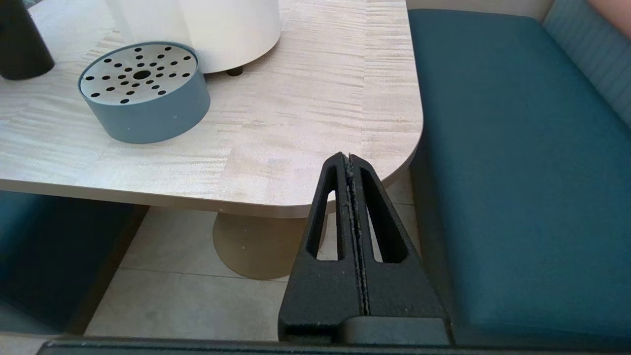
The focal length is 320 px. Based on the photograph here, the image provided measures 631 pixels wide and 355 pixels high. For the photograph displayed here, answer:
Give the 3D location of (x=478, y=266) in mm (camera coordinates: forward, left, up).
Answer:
(586, -301, -165)

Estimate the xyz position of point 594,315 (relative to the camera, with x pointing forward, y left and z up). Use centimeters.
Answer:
(53.1, -46.7, -23.2)

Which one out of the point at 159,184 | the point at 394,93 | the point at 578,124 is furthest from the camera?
the point at 578,124

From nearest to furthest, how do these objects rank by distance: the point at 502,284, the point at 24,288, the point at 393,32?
the point at 393,32 → the point at 502,284 → the point at 24,288

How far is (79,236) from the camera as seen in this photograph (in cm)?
77.2

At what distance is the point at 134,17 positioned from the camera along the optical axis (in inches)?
13.88

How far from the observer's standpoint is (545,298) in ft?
1.783

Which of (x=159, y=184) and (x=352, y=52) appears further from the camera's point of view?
(x=352, y=52)

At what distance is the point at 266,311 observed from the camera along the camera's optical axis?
931mm

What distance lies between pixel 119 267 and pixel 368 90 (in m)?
1.027

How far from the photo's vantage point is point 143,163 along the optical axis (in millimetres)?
309

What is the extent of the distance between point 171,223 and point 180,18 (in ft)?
3.013

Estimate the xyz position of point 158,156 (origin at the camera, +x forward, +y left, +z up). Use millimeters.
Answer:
(315, 156, 21)

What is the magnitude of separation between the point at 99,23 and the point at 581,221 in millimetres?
961

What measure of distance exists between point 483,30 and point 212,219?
46.13 inches

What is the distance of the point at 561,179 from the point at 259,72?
2.276ft

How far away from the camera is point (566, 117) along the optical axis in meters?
0.832

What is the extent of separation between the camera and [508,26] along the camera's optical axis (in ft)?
3.701

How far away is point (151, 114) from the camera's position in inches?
12.33

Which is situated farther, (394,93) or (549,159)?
(549,159)

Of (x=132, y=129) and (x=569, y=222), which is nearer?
(x=132, y=129)

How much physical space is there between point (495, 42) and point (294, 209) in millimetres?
1109

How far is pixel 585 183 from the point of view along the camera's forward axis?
691 mm
